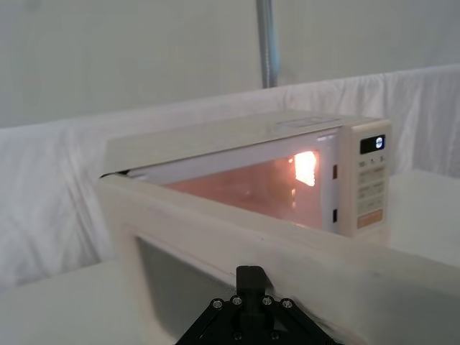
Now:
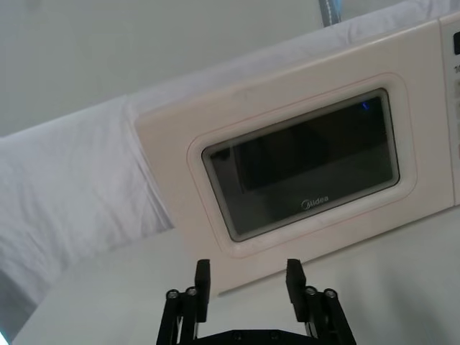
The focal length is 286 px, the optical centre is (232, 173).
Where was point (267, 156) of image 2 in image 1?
hidden
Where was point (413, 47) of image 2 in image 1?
[334, 146]
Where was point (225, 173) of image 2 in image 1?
hidden
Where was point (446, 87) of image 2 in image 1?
[353, 176]
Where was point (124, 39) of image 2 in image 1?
[66, 53]
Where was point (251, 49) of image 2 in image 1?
[196, 88]
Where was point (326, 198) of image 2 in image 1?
hidden
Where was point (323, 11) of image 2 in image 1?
[262, 67]
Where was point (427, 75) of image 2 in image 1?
[341, 166]
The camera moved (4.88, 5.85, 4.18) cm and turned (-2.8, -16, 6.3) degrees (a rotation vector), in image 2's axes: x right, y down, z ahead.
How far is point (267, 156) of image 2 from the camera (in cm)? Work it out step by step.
Match in image 1: hidden, so can't triangulate
Depth by eye ≈ 32.8 cm
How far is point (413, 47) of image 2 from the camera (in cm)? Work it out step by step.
Match in image 1: (334, 146)
Lens distortion: small
Without the rotation = (334, 146) rotated by (2.8, 16, -6.3) degrees = (433, 109)
Disparity in y = 109 − 47 = 62 px
Pixels from centre = 109 − 173 = -64 px
Depth = (focal length × move down − pixels from centre × move ahead) / disparity = (286 × 5.85 − (-64) × 4.18) / 62 = (1673.1 − (-267.52)) / 62 = 1940.62 / 62 = 31.3 cm
